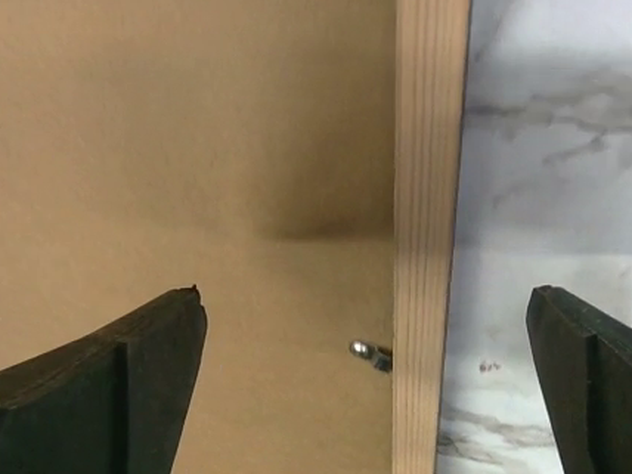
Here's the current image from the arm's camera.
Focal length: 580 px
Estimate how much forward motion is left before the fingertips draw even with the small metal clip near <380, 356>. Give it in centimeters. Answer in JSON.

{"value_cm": 1.1}

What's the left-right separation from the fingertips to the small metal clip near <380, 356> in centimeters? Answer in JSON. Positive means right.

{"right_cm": 0.3}

